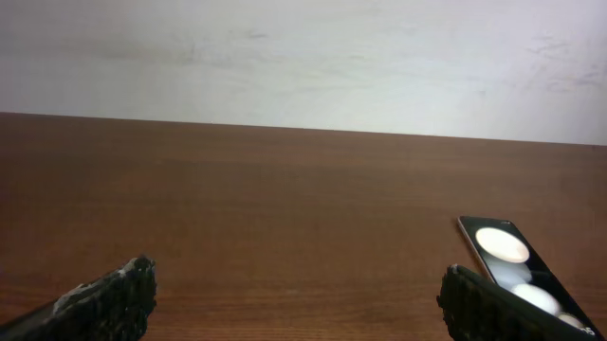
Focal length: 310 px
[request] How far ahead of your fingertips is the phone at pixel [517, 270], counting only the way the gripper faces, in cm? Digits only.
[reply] 17.7
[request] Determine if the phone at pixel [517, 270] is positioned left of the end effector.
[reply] no
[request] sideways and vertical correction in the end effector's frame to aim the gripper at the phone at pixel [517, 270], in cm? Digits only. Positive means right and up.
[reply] [22.9, -16.8]
